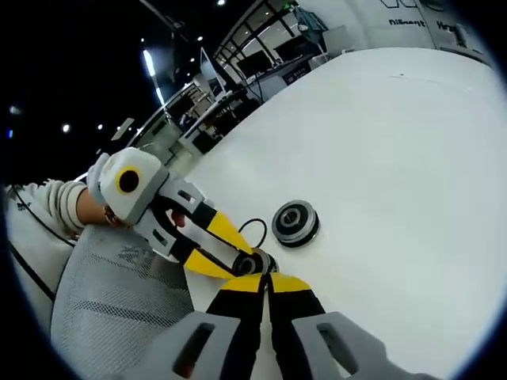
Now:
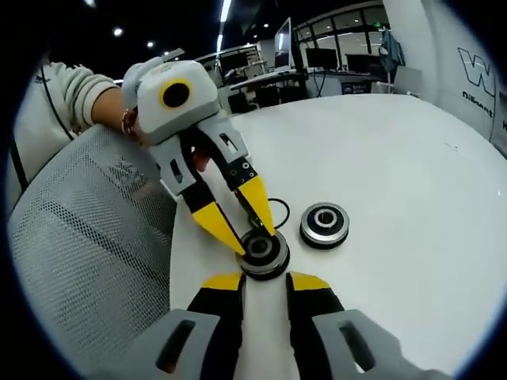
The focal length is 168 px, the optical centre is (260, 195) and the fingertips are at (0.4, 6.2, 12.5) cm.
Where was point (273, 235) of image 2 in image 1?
[253, 253]
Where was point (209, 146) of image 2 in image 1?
[175, 205]
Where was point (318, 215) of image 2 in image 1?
[283, 218]
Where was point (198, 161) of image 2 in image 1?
[177, 220]
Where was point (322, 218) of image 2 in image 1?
[289, 219]
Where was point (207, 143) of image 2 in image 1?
[172, 205]
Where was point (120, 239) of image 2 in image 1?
[148, 308]
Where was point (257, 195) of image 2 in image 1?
[225, 229]
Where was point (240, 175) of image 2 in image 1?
[204, 218]
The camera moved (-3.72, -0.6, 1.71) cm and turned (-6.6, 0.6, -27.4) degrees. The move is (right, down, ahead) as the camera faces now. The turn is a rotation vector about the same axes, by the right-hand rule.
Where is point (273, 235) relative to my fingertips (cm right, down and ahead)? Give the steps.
Same point in image 1: (253, 253)
Lens distortion: small
Corrected for the turn = (253, 253) rotated by (6.6, -0.6, 27.4) degrees = (231, 223)
Shift in x = 231 - 273 = -42 px
Pixels from centre = 231 - 260 = -29 px
Depth = (focal length * move right - pixels from centre * move ahead) / shift = (168 * (-3.72) - (-29) * 1.71) / (-42) = (-624.96 - (-49.59)) / (-42) = -575.37 / (-42) = 13.7 cm
Right of the camera = (x - centre x) * depth / focal length = (273 - 260) * 13.7 / 168 = 1.1 cm
Down from the camera = (y - centre y) * depth / focal length = (235 - 195) * 13.7 / 168 = 3.3 cm
Offset = (right, down, depth) - fingertips = (1.1, 3.3, 13.7) - (0.4, 6.2, 12.5) = (0.7, -2.9, 1.2) cm
Would closing now pinch that exact spot? no
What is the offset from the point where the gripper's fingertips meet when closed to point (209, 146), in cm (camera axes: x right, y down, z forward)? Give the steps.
Same point in image 1: (175, 205)
Lens distortion: too large to triangulate
Depth ~ 15.0 cm
Right of the camera ~ -4.9 cm
Down from the camera ~ -4.7 cm
Offset = (right, down, depth) - fingertips = (-4.9, -4.7, 15.0) - (0.4, 6.2, 12.5) = (-5.3, -10.9, 2.5) cm
Would closing now pinch that exact spot? no
